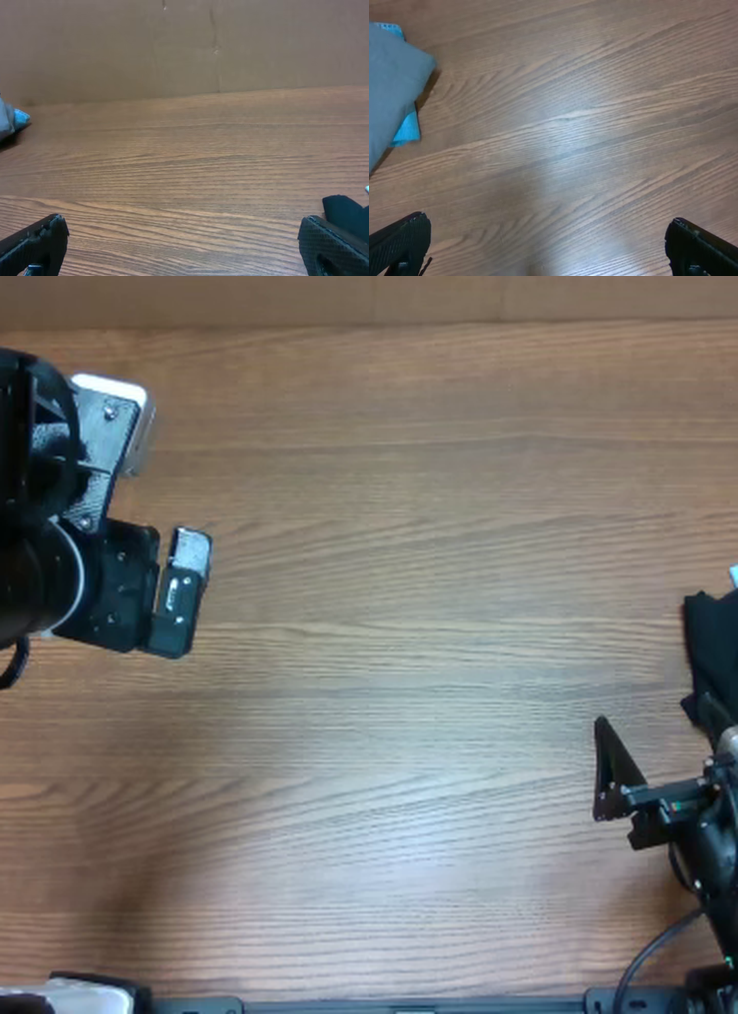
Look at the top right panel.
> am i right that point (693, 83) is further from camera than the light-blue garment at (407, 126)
yes
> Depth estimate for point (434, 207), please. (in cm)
about 46 centimeters
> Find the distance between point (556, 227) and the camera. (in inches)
about 18 inches
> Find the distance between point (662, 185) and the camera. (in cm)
about 48 centimeters
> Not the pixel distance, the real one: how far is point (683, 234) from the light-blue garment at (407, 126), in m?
about 0.47 meters
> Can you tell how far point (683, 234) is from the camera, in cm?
about 8 centimeters
